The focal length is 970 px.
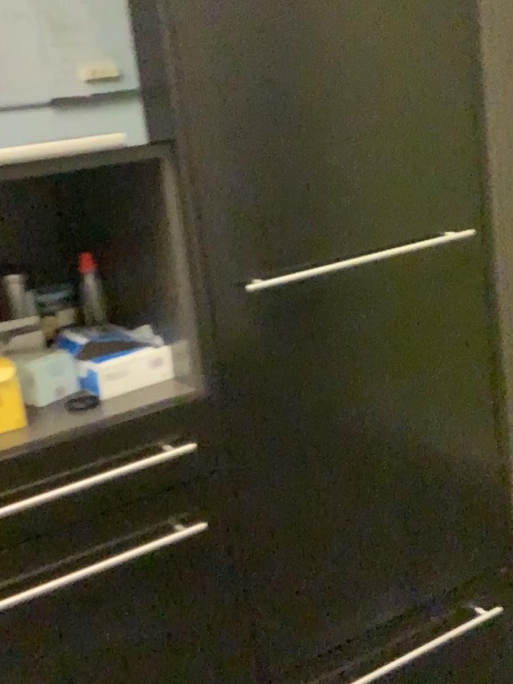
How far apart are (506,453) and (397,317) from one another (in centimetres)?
40

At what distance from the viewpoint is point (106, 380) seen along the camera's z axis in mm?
1464

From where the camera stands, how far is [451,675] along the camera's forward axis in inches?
73.5

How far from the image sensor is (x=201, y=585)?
1.54 m

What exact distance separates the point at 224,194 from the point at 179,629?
26.2 inches

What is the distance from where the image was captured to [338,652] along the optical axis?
67.3 inches

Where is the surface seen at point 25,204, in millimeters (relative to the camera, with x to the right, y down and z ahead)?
(-433, -260, 1836)

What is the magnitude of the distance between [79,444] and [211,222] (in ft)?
1.21

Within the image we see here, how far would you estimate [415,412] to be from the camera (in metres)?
1.70

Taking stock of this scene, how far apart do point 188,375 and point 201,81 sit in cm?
44

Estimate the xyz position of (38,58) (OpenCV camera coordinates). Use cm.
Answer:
(-28, -37, 126)

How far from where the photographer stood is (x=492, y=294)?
174 cm

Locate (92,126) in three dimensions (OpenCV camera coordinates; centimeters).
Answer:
(-22, -29, 129)

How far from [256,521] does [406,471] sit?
302mm

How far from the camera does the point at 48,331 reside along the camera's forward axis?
1641mm

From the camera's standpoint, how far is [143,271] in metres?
1.61

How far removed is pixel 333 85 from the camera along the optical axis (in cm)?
148
